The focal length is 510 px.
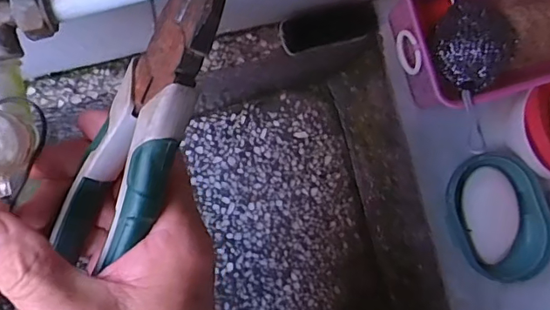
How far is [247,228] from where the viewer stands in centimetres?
65.3

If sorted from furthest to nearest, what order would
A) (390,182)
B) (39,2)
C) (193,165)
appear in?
(193,165), (390,182), (39,2)

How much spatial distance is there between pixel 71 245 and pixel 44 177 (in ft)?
0.113

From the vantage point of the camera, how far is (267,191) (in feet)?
2.160

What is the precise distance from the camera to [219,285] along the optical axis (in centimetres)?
64.7

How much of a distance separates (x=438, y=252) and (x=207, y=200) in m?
0.300

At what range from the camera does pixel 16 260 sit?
18.9cm

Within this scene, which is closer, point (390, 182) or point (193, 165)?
point (390, 182)

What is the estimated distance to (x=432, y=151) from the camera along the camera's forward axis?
463 millimetres

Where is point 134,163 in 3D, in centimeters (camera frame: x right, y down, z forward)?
(-5.8, 0.3, 20.7)

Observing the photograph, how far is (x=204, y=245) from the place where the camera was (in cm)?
21.9

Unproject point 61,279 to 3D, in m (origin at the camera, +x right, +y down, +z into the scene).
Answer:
(-0.082, 0.047, 0.192)

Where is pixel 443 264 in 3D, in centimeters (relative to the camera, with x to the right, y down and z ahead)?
(14.9, 9.7, 46.0)

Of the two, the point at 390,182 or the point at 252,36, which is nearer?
the point at 252,36

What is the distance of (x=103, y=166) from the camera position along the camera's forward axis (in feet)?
0.738

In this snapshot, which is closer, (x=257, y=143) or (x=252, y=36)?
(x=252, y=36)

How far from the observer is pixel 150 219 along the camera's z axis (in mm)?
210

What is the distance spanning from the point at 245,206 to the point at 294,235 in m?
0.074

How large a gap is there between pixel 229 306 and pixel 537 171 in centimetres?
39.2

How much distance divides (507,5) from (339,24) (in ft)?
0.454

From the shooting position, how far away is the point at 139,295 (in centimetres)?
19.9

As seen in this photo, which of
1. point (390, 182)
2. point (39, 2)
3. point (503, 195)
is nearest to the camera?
point (39, 2)

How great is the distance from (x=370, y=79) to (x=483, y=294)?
25.1 cm
